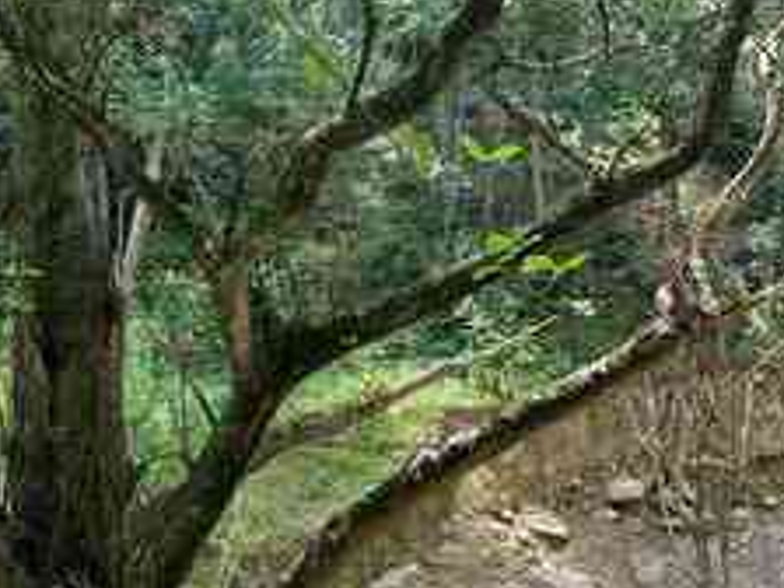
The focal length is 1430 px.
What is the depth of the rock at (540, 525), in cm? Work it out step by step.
Opposite edges: (517, 517), (570, 537)
Physical size ≈ 39.8 cm
Size in the image = √((570 − 517)² + (537 − 517)²) = 57 px
Depth = focal length × physical size / size in the image = 1430 × 39.8 / 57 = 998.5 cm
